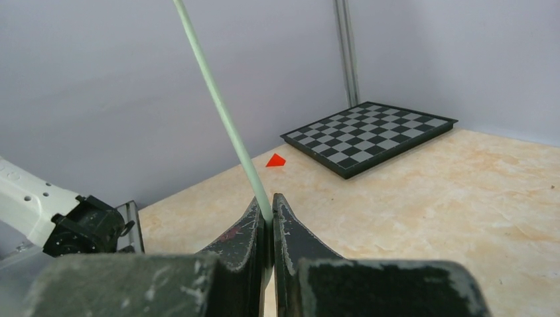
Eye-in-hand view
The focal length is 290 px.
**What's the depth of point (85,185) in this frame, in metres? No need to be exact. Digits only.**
0.67

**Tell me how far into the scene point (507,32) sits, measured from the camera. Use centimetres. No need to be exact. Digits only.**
53

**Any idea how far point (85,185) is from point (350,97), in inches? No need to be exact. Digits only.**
31

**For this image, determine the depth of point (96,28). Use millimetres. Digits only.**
596

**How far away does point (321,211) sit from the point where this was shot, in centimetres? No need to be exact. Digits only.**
51

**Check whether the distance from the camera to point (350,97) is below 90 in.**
Yes.

